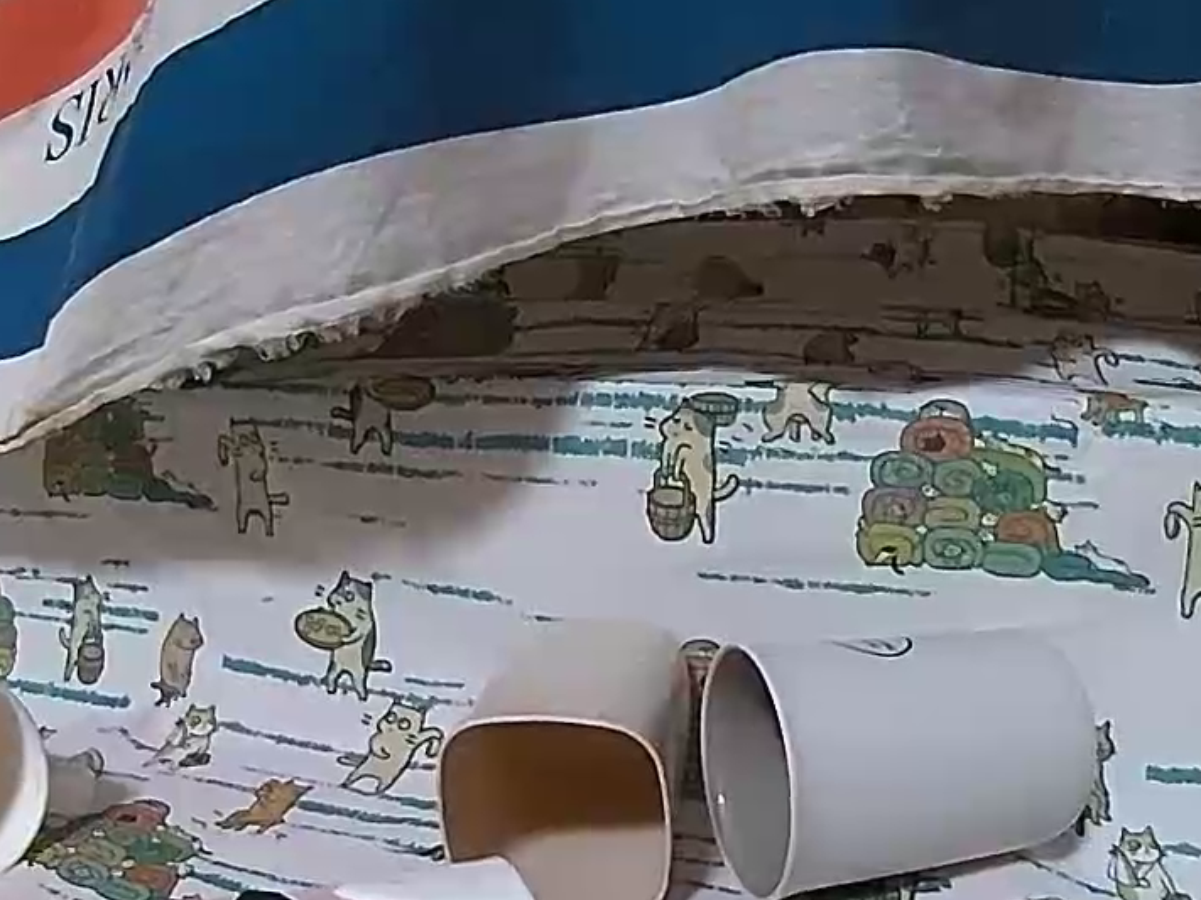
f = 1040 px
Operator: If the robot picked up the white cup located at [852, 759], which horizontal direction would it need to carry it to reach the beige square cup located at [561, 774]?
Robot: Left
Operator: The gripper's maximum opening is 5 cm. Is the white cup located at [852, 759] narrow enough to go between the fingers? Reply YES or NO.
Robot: NO
